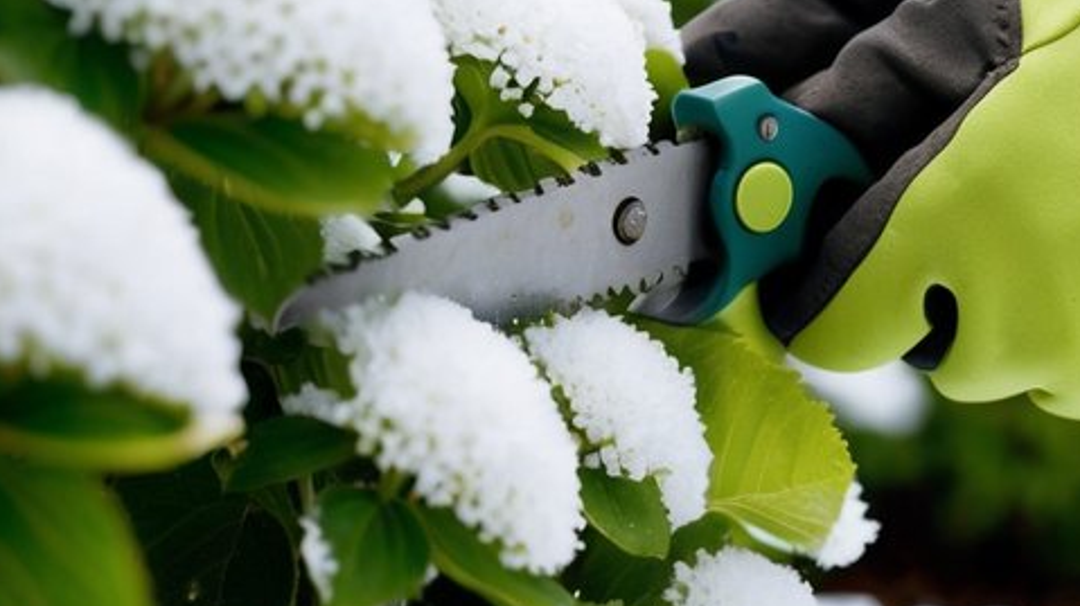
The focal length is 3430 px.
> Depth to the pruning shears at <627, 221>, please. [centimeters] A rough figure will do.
80
